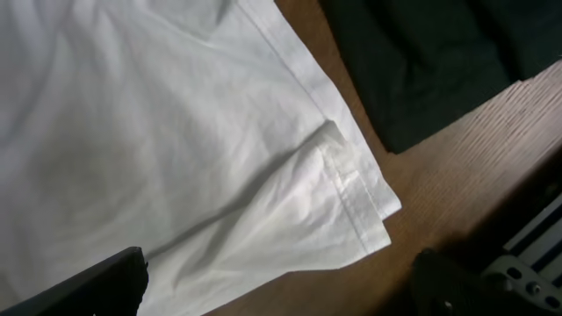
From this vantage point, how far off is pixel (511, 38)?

Around 0.18 m.

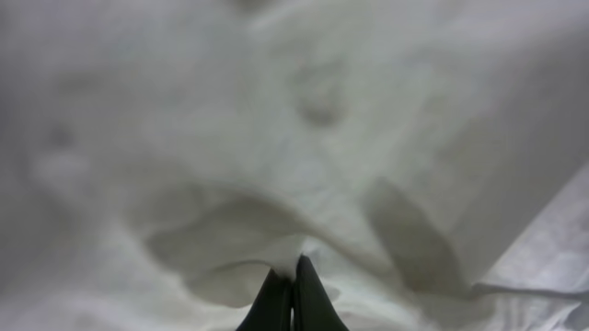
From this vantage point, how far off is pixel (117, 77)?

Around 0.08 m.

